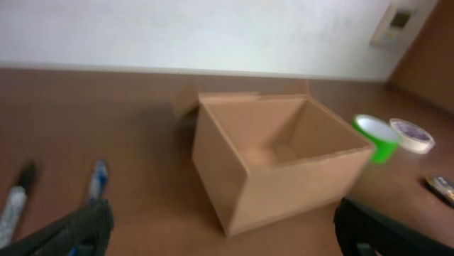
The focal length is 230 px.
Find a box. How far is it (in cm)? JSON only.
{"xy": [281, 156], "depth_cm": 39.8}
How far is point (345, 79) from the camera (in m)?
0.860
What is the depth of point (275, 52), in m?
0.691
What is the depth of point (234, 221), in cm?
25.0
